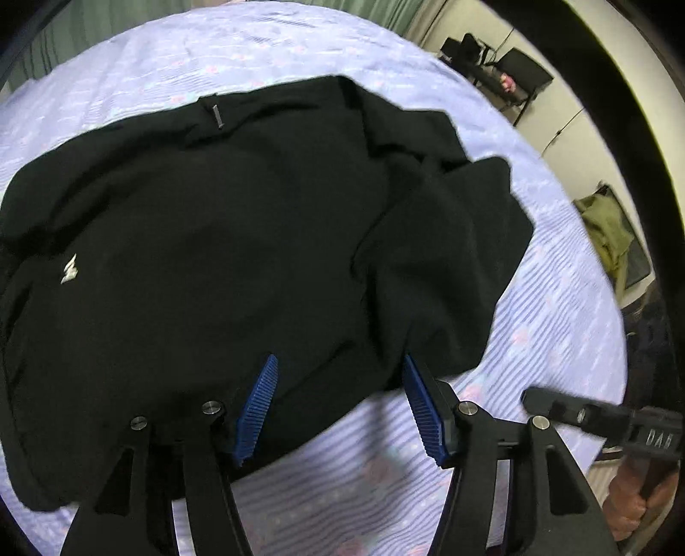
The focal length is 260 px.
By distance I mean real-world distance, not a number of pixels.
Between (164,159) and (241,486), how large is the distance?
0.185m

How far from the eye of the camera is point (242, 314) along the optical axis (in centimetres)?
11.3

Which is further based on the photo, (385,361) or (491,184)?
(491,184)

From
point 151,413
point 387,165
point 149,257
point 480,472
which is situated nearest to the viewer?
point 480,472

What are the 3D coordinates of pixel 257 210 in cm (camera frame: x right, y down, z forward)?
(-4.3, -4.3, 13.1)

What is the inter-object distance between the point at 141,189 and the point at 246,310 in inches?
3.98

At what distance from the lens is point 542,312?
186mm

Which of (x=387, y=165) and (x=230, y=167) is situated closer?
(x=230, y=167)

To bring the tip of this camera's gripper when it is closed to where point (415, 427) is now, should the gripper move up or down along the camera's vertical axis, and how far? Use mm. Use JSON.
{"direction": "down", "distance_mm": 36}

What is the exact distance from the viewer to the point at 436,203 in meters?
0.146

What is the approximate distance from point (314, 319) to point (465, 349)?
8.4 centimetres

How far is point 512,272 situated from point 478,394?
0.342 ft

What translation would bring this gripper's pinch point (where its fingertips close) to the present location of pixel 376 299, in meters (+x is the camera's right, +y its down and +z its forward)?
(0.019, -0.031, 0.000)

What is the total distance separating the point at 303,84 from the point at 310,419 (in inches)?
9.70

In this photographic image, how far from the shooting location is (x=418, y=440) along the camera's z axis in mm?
118

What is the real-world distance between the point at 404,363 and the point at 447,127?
0.771 feet

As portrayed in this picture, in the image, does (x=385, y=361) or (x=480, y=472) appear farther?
(x=385, y=361)

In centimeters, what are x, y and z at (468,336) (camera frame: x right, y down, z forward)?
(7.2, 2.6, 13.4)

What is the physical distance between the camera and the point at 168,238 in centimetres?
11.2

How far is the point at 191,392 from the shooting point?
0.096m

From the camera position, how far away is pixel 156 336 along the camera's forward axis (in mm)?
98

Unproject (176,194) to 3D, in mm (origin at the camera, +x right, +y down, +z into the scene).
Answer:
(-90, -53, 119)

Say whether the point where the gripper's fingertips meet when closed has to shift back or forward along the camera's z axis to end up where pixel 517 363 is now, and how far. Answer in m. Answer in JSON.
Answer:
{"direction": "forward", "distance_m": 0.025}

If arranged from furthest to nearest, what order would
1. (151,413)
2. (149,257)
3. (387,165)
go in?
(387,165), (149,257), (151,413)

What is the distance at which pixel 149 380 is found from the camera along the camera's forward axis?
0.298 feet

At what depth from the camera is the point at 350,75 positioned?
0.229m

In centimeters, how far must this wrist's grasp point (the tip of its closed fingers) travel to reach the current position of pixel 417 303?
4.9
